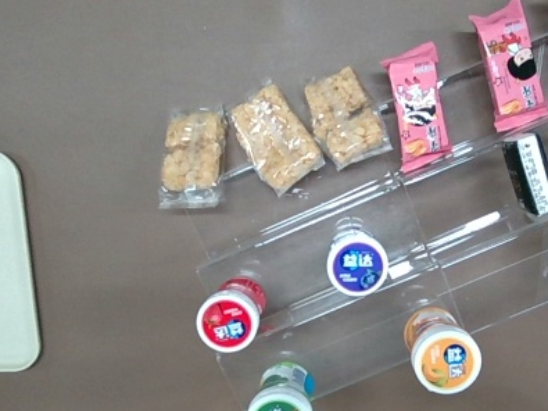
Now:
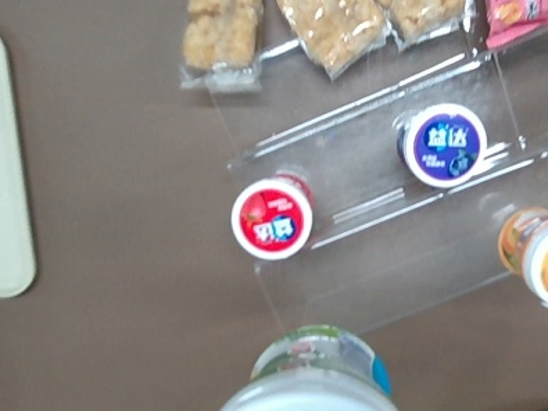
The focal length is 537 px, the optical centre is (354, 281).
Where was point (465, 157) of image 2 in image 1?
[372, 274]
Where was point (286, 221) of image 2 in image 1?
[238, 324]
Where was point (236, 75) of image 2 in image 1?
[204, 196]
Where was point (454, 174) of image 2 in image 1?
[364, 286]
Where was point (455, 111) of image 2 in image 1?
[363, 241]
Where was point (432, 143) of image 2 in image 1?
[346, 265]
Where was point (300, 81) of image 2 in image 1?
[255, 194]
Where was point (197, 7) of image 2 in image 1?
[173, 143]
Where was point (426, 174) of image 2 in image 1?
[343, 287]
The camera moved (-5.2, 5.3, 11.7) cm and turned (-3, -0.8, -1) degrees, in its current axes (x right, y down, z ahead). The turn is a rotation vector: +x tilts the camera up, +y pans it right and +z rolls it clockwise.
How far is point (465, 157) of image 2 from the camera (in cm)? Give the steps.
Same point in image 1: (372, 274)
Lens distortion: small
With the camera's turn undone = (372, 274) rotated by (3, 0.8, 1) degrees = (380, 246)
Parallax in y = 246 − 157 = 89 px
Pixels from centre = 246 − 281 = -35 px
Depth = (focal length × move down − pixels from centre × move ahead) ÷ parallax = (537 × 5.3 − (-35) × 11.7) ÷ 89 = (2846.1 − (-409.5)) ÷ 89 = 3255.6 ÷ 89 = 36.6 cm
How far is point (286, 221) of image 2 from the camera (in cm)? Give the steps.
Same point in image 1: (238, 324)
Lens distortion: small
With the camera's turn undone = (238, 324) rotated by (3, 0.8, 1) degrees = (246, 294)
Parallax in y = 294 − 221 = 73 px
Pixels from centre = 294 − 281 = 13 px
Depth = (focal length × move down − pixels from centre × move ahead) ÷ parallax = (537 × 5.3 − 13 × 11.7) ÷ 73 = (2846.1 − 152.1) ÷ 73 = 2694 ÷ 73 = 36.9 cm
